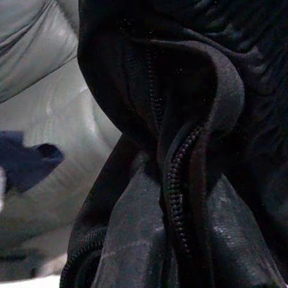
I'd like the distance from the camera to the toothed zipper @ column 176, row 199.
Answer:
about 59 millimeters
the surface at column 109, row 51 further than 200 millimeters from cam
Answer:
no
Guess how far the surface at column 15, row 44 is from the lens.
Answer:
about 852 millimeters
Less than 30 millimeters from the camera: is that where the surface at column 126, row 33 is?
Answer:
no
